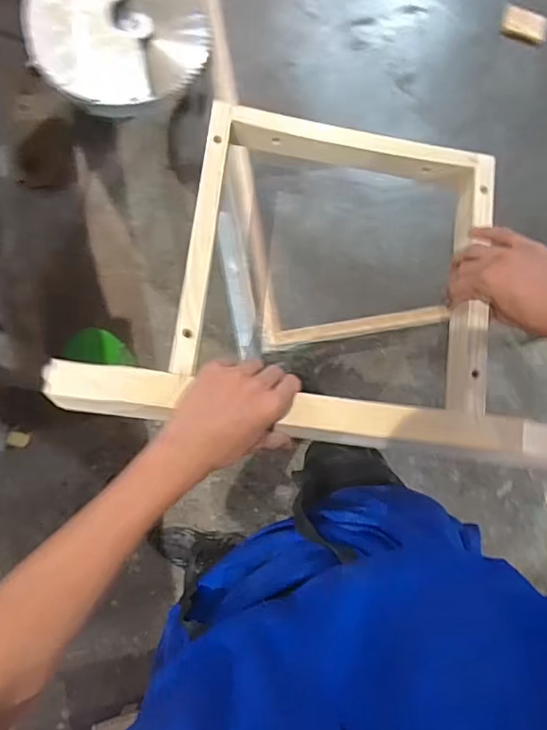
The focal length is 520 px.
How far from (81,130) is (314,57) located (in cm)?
93.3

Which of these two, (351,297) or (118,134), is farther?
(118,134)

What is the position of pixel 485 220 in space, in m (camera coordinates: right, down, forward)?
(0.212, -0.144, 0.522)

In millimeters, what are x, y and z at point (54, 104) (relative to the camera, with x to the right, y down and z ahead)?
(-632, -753, 1573)

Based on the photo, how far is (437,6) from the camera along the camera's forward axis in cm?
82.4

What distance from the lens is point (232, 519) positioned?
4.596 ft

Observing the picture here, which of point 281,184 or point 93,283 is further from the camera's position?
point 93,283

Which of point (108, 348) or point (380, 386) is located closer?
point (108, 348)

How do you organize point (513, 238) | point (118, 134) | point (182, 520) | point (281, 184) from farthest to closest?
point (118, 134) > point (182, 520) > point (281, 184) > point (513, 238)

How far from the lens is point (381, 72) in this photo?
80.5 cm

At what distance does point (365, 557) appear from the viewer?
0.40 metres

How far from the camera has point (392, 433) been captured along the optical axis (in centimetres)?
48.1

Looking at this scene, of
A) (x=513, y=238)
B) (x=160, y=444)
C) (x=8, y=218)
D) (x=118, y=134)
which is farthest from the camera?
(x=118, y=134)

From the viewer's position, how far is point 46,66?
2.473ft

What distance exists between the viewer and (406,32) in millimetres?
813

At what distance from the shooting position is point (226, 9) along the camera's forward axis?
2.747 ft

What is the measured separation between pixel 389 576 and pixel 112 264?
132.7cm

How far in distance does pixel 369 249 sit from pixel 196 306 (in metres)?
0.36

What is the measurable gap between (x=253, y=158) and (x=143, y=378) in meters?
0.42

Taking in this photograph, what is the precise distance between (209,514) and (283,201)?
0.92m

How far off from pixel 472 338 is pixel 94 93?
1.976 feet

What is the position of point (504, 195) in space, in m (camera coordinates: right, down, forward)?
(0.351, -0.256, 0.792)

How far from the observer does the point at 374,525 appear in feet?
1.52
